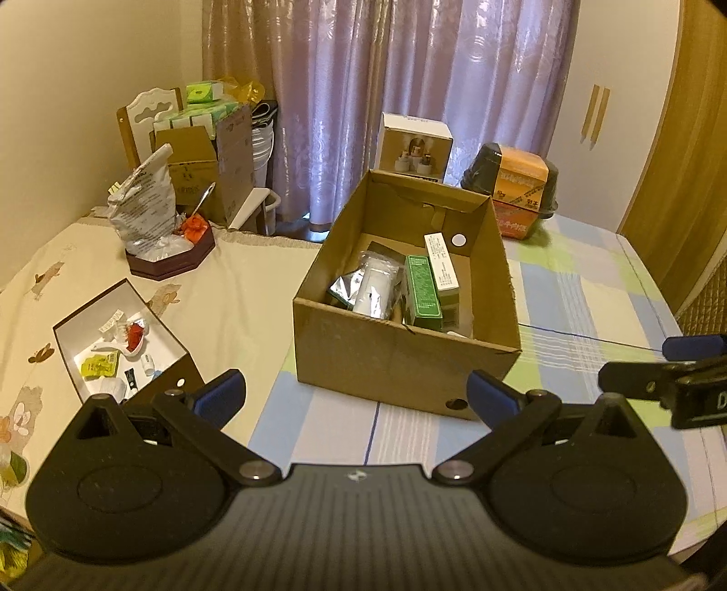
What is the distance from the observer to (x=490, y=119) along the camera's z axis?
4.607ft

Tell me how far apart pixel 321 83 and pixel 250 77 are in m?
0.416

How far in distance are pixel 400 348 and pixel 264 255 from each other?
785 millimetres

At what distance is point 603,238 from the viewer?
2.438 feet

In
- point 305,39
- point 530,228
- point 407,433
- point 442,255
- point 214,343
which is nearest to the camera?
point 407,433

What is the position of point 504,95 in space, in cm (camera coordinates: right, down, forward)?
(70.3, -92.3, 130.5)

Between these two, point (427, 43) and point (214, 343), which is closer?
point (214, 343)

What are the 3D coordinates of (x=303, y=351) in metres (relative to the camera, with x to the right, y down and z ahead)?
(-0.054, 0.062, 0.337)

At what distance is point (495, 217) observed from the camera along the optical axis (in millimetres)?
469

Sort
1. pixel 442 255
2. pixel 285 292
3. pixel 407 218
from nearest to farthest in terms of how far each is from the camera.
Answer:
pixel 442 255
pixel 407 218
pixel 285 292

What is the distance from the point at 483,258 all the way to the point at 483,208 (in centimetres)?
9.6

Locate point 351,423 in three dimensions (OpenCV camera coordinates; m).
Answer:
(-0.006, 0.145, 0.346)

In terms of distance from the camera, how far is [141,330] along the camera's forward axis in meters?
0.694

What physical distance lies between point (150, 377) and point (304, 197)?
143.8cm

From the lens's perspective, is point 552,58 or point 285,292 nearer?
point 285,292

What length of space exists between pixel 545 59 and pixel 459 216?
130.0cm

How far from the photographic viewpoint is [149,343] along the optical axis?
703 millimetres

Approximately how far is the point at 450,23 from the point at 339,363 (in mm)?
1582

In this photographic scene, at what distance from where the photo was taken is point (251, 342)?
0.755 meters

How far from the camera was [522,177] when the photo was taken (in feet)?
1.859

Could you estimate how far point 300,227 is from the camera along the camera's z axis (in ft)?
6.357

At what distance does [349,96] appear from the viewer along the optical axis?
141.8cm

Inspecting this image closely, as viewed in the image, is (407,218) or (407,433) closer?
(407,433)
